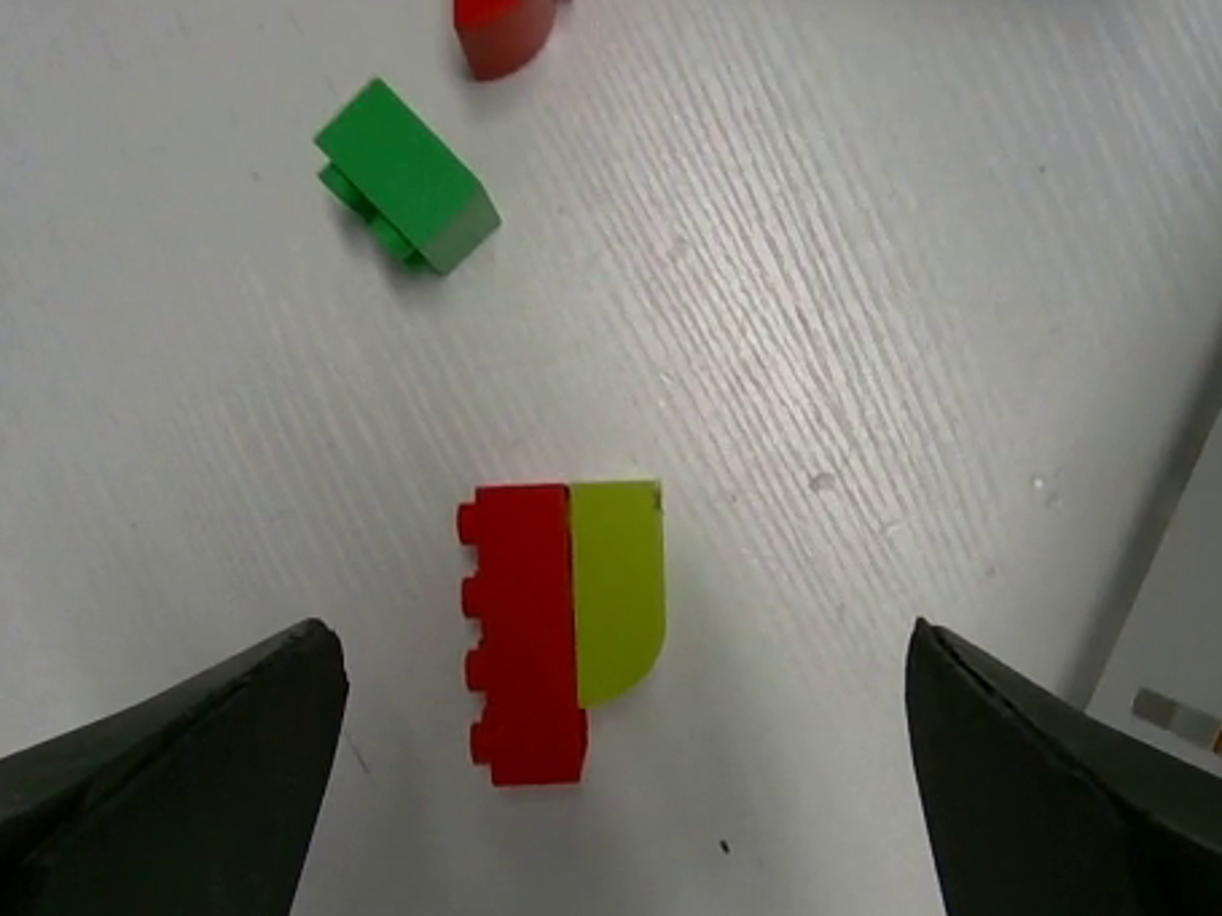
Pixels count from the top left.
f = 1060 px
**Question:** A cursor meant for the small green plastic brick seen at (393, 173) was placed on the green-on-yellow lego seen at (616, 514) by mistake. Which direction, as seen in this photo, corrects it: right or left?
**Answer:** left

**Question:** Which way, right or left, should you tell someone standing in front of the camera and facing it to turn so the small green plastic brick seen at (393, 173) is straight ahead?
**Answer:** right

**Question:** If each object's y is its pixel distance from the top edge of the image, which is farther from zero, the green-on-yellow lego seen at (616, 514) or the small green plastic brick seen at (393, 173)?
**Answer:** the green-on-yellow lego

